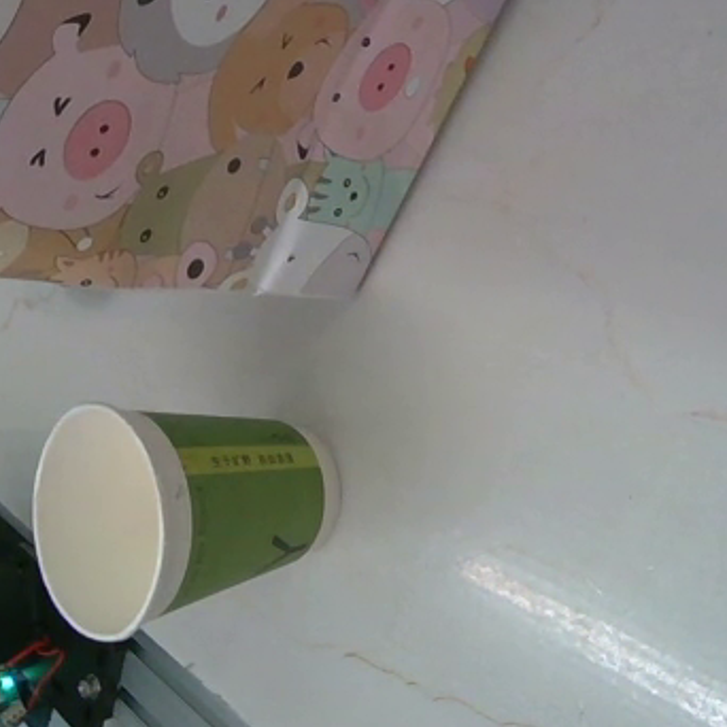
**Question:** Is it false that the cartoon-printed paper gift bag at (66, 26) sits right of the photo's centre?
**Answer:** yes

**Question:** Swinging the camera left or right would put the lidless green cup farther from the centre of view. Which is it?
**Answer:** right

